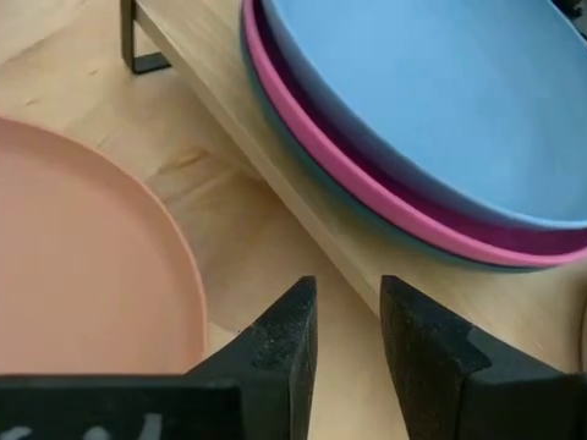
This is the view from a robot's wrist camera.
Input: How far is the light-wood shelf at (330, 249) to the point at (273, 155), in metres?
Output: 0.047 metres
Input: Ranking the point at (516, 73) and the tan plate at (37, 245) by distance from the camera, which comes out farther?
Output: The more distant is the point at (516, 73).
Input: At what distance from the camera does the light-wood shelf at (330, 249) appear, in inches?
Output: Estimated at 6.5 inches.
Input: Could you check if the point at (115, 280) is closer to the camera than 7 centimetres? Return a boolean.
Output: False
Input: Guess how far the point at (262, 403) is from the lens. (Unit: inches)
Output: Its depth is about 1.7 inches.
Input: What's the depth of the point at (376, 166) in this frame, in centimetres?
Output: Estimated at 13.1 centimetres.
